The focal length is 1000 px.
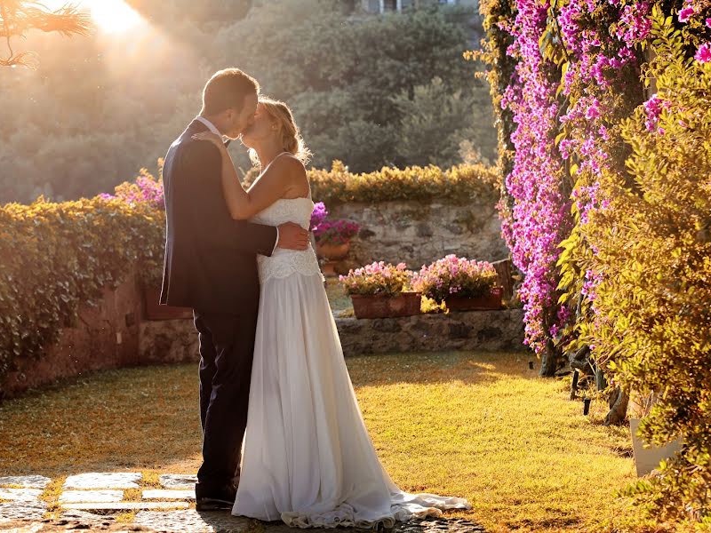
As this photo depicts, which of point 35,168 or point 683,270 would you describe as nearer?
point 683,270

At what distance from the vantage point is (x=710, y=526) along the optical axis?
3111 millimetres

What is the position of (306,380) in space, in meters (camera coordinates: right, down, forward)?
(-0.21, 0.49, 4.32)

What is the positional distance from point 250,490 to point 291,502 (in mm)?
187

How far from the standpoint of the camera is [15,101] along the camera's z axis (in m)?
29.0

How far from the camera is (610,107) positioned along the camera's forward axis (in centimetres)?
541

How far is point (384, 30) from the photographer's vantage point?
99.4 feet

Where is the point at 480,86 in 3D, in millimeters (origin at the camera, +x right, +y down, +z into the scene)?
(3703, -5337, 29560)

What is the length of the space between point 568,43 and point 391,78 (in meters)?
24.5

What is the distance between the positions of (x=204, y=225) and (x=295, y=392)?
0.81 m

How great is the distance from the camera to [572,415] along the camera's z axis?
6683mm

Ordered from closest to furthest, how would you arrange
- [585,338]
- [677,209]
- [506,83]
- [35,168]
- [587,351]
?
[677,209]
[585,338]
[587,351]
[506,83]
[35,168]

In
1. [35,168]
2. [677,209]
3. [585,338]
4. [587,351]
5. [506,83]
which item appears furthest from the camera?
[35,168]

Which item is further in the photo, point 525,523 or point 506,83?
point 506,83

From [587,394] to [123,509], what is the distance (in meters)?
3.38

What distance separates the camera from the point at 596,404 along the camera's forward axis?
683cm

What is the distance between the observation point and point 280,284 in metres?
4.42

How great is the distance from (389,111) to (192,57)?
6.23m

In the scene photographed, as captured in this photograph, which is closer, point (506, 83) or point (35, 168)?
point (506, 83)

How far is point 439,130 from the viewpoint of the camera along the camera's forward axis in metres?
28.2

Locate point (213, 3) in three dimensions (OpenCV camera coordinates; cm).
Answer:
(-449, -835, 3172)

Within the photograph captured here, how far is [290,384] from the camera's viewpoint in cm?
431

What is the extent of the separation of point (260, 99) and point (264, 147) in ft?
0.73
